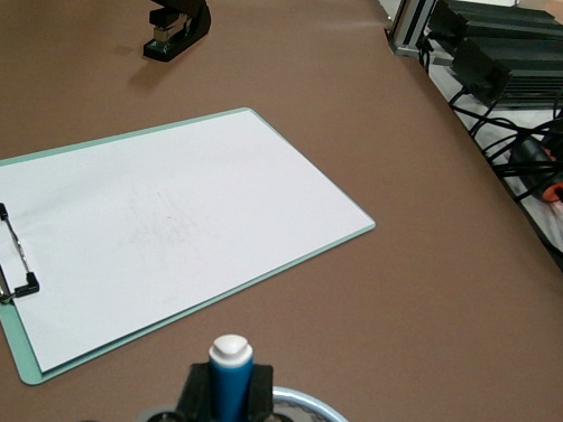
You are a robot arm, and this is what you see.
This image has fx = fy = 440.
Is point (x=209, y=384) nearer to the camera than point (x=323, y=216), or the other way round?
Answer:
Point (x=209, y=384).
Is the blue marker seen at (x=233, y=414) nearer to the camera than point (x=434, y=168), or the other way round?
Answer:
The blue marker seen at (x=233, y=414).
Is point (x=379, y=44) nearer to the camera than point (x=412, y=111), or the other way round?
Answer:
Point (x=412, y=111).
